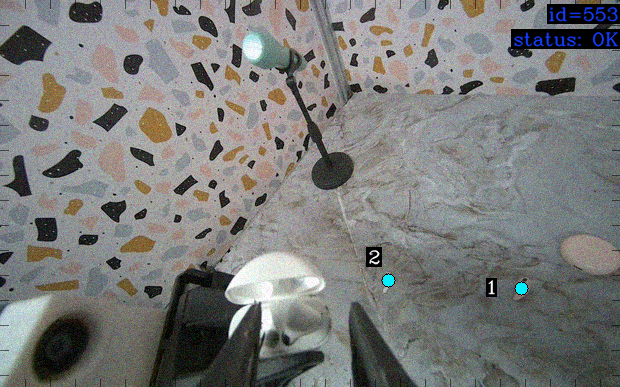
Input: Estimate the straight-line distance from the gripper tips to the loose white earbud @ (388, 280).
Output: 32.6 cm.
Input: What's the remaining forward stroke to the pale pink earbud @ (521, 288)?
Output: Something like 14.8 cm.
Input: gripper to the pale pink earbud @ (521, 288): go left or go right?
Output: That's right.
